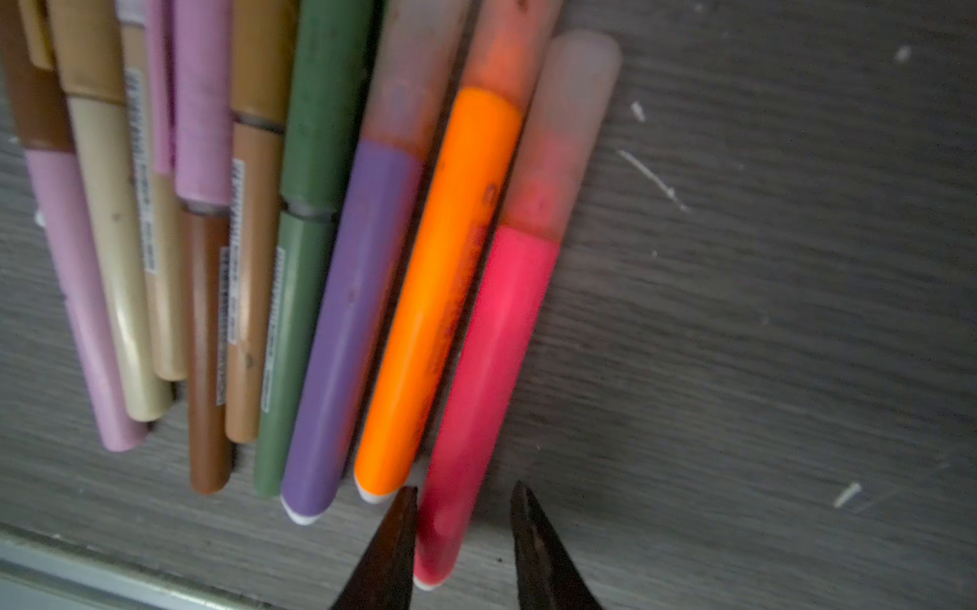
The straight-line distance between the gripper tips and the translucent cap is 9.0 centimetres.
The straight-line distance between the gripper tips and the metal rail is 15.8 centimetres.
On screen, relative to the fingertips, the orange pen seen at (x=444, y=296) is higher.
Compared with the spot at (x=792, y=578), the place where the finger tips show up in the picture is higher.
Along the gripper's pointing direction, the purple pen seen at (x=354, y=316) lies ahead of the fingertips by 1.1 centimetres.
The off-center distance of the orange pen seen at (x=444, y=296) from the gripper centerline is 0.4 centimetres to the left.
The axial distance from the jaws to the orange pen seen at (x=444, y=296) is 0.9 centimetres.
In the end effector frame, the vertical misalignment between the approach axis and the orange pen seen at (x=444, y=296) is 5.5 centimetres up.
